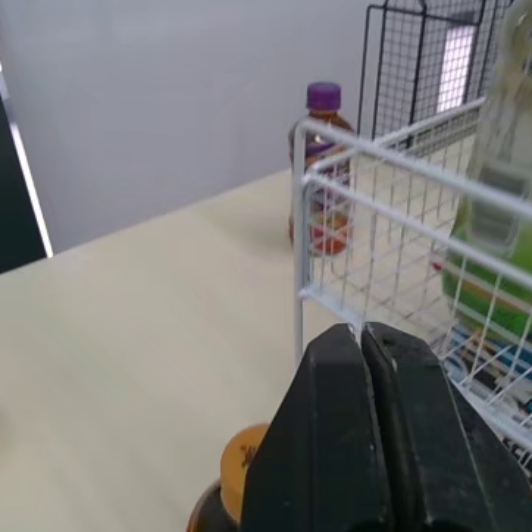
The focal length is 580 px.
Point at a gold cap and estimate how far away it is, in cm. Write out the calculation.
Pixel: (240, 450)
Edge pixels: (224, 508), (249, 426)
Span in the image = √((249 - 224)² + (508 - 426)²) = 86 px
True span ≈ 2.6 cm
Depth = focal length × true span / span in the image = 580 × 2.6 / 86 = 17.5 cm
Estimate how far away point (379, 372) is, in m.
0.08
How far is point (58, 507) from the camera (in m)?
0.34
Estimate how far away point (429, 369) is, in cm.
7.8
